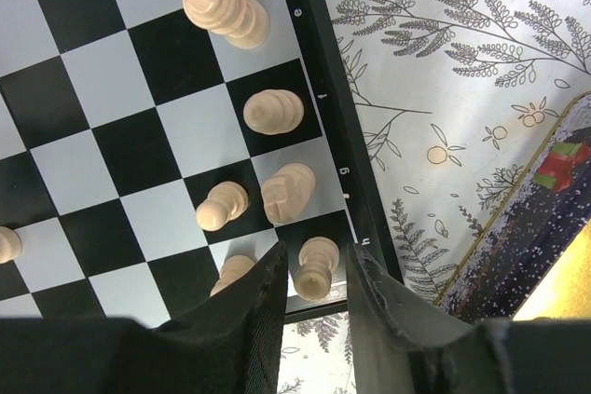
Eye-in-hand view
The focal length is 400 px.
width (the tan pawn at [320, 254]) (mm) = 14
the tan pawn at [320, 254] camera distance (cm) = 16
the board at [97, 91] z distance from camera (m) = 0.17
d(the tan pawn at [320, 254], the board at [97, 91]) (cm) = 11
